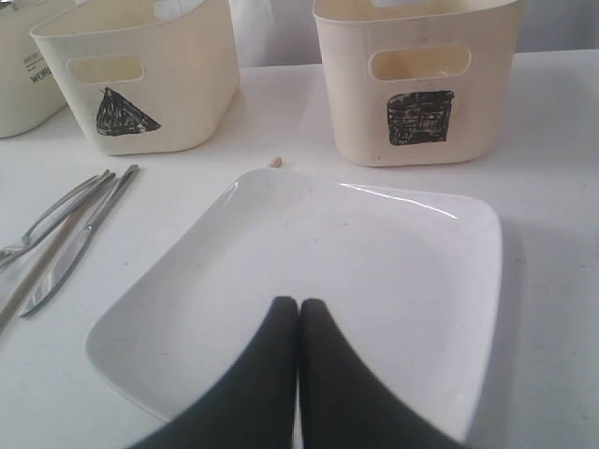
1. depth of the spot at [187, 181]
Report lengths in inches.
About 19.1 in.
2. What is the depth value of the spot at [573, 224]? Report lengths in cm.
About 34.4 cm.
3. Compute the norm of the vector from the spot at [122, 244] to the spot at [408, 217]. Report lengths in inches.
About 9.8 in.
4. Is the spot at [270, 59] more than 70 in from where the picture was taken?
No.
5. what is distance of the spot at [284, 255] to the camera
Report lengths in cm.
About 36.4 cm.
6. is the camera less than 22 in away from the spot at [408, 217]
Yes.
